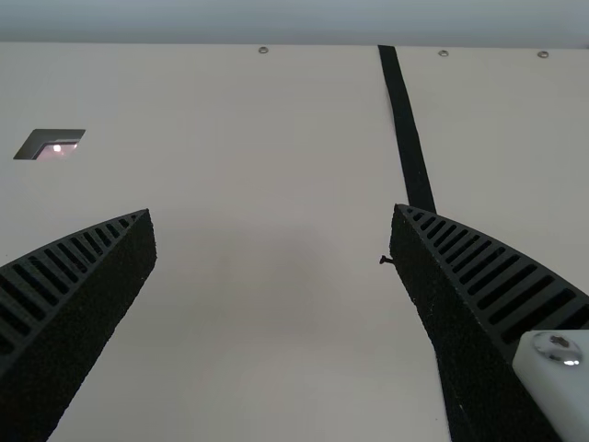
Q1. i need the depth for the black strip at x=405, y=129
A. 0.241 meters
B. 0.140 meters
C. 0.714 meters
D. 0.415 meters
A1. D

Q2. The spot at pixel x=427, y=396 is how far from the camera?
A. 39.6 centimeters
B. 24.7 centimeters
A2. B

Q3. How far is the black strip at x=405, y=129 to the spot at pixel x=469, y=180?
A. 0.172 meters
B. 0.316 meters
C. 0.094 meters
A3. C

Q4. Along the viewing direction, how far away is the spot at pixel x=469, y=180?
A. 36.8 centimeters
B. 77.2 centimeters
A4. A

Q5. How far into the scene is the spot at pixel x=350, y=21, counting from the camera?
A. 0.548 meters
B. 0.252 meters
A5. A

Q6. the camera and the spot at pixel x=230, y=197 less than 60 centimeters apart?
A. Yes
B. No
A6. A

